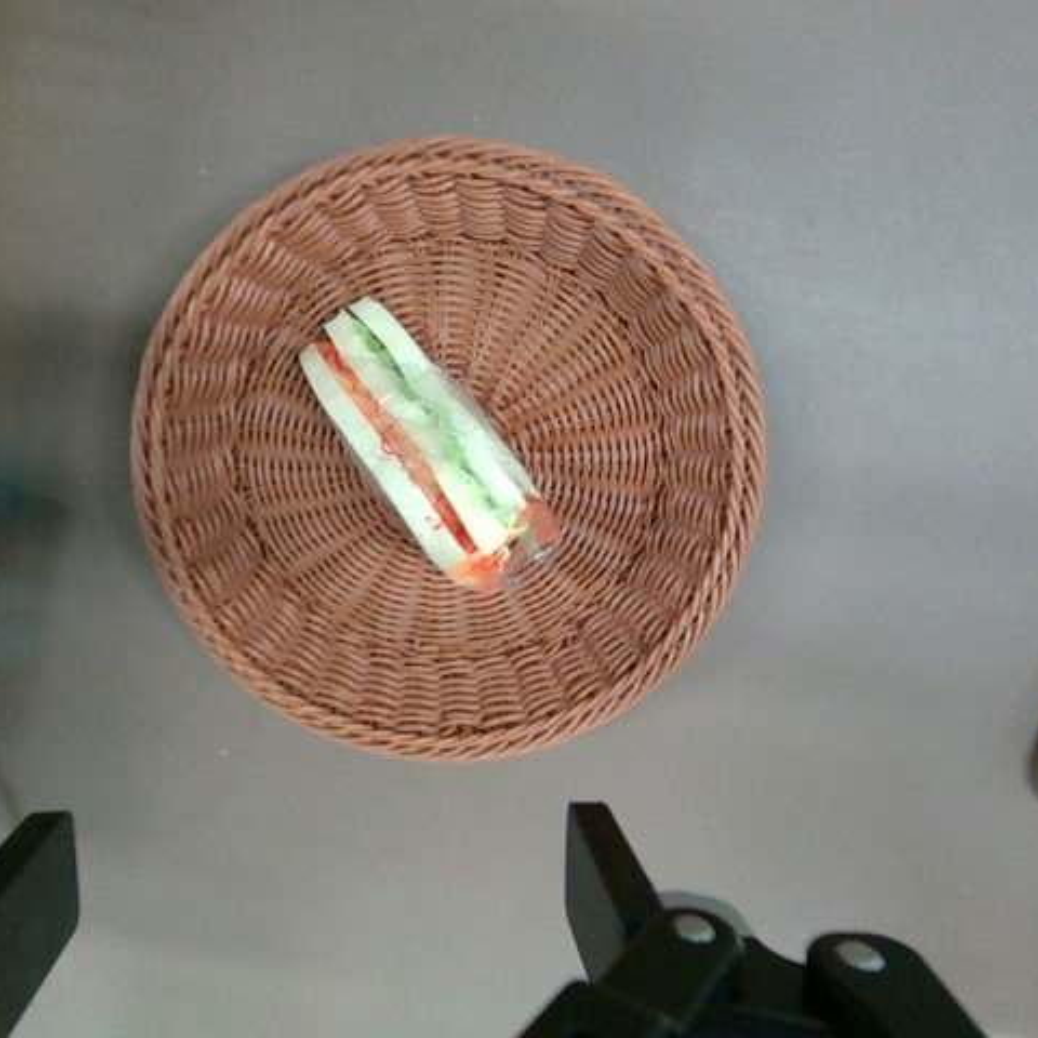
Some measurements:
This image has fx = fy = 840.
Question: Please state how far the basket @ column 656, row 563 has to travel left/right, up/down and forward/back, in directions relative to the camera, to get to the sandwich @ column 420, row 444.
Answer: 11.7 centimeters to the left, 5.2 centimeters up and 8.1 centimeters back.

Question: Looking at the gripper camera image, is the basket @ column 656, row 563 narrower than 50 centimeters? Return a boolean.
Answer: True

